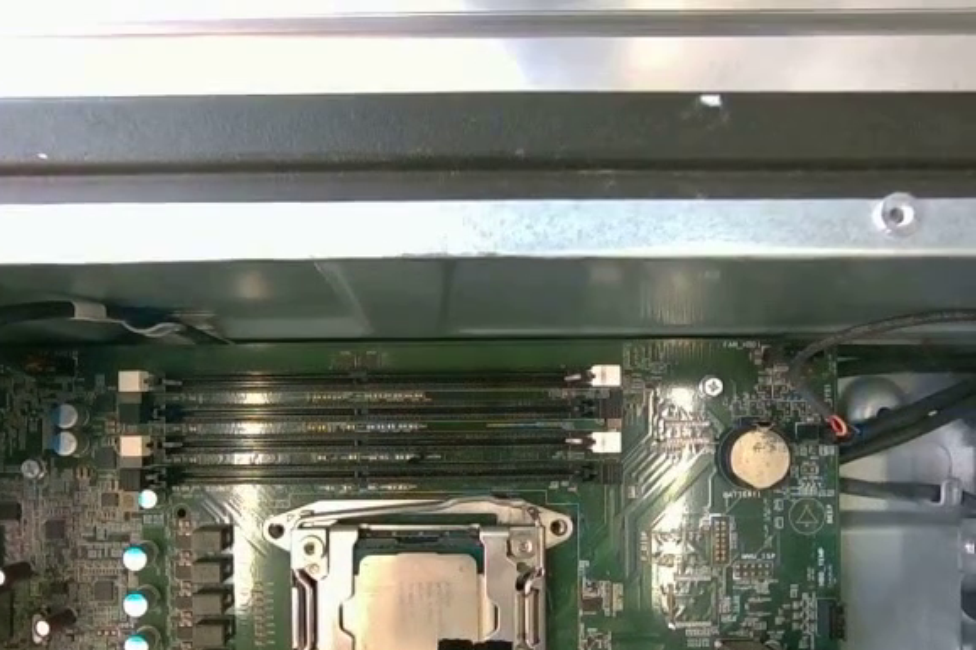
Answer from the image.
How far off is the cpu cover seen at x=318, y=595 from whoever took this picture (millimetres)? about 218 mm
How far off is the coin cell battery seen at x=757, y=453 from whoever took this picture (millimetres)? about 220 mm
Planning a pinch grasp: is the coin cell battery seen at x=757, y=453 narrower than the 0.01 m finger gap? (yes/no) no
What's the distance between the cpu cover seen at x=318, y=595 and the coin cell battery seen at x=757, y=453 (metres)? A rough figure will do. about 0.15 m
